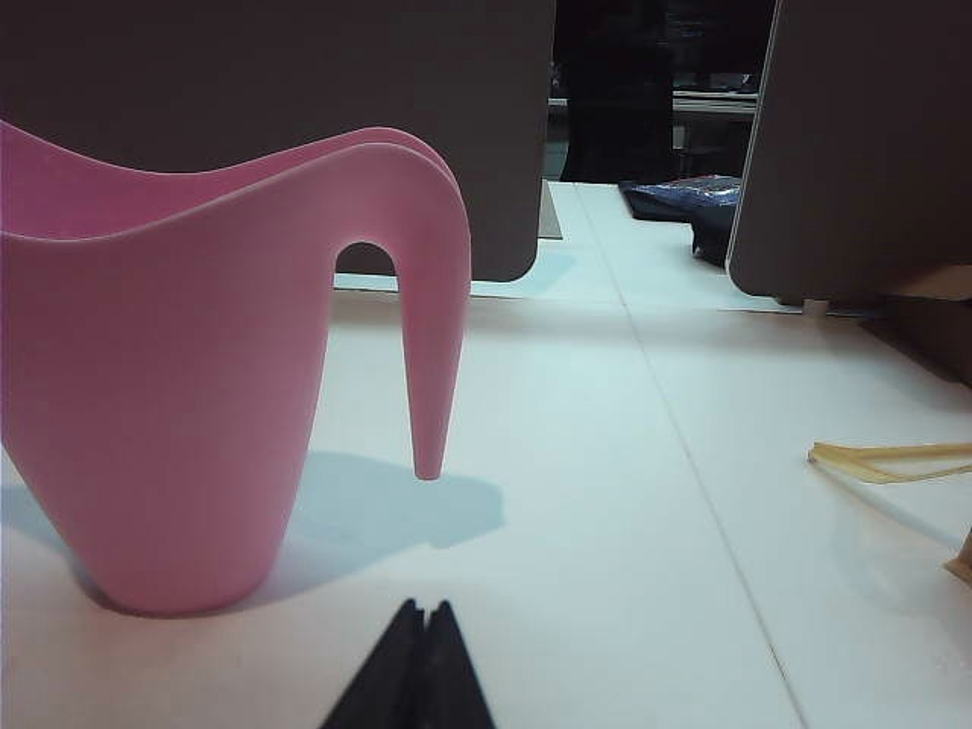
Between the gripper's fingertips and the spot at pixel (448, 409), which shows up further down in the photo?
the gripper's fingertips

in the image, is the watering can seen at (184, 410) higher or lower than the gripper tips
higher

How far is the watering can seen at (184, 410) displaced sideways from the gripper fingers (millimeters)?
105 mm to the left

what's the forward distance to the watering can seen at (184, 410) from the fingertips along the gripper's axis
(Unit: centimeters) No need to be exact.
14 cm

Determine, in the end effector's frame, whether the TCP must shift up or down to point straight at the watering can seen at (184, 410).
down

